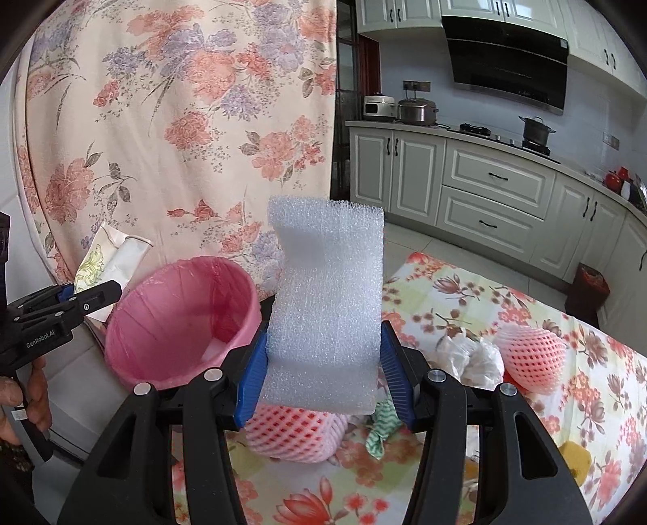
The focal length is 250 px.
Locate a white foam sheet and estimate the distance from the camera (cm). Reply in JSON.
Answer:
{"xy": [328, 303], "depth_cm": 11.0}

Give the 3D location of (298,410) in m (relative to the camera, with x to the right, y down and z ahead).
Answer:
(-0.023, 0.122, 0.186)

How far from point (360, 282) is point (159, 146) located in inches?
16.47

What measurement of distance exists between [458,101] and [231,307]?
2.139 metres

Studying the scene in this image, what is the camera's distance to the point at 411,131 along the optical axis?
56.05 inches

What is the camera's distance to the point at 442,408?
5.8 centimetres

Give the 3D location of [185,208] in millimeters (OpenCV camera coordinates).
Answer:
(-258, -108, 401)

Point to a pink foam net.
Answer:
(295, 436)

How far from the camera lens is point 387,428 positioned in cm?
19.6

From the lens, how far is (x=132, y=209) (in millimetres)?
323

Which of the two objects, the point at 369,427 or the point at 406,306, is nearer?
the point at 369,427

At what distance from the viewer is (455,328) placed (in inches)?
12.80

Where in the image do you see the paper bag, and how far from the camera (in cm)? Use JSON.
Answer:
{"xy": [113, 259], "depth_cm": 16.1}

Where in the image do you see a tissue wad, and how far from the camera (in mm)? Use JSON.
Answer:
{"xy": [469, 355], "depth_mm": 226}

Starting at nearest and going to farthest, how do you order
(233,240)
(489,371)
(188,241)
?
(489,371), (188,241), (233,240)

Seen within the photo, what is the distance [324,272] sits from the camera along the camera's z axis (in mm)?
115

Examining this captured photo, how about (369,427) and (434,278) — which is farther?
(434,278)

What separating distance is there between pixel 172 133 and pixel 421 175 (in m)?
1.577

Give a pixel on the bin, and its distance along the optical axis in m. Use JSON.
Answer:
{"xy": [182, 315], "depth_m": 0.400}

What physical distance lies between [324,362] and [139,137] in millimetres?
435

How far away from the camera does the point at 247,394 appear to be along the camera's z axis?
74mm

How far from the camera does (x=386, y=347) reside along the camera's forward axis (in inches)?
3.92
